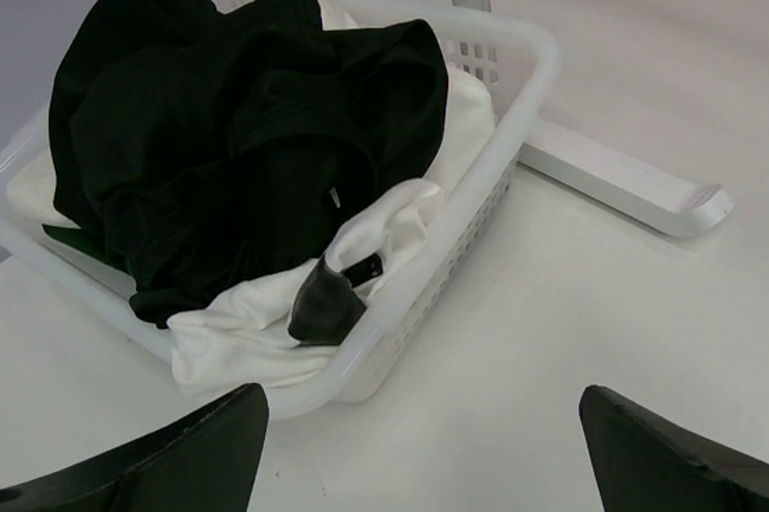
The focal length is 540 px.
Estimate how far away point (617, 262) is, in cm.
34.2
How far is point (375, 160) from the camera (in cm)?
24.7
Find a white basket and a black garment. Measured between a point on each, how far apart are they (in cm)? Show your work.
White basket: at (508, 53), depth ≈ 31.3 cm
Black garment: at (208, 129), depth ≈ 24.5 cm
Difference in the image plane ≈ 16.2 cm
Depth difference = 31.3 - 24.5 = 6.8 cm
Total distance = √(difference in the image plane² + depth difference²) = √(16.2² + 6.8²) = 17.6 cm
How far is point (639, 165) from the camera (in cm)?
34.6
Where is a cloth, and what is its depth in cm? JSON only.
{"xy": [233, 342], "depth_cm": 22.9}
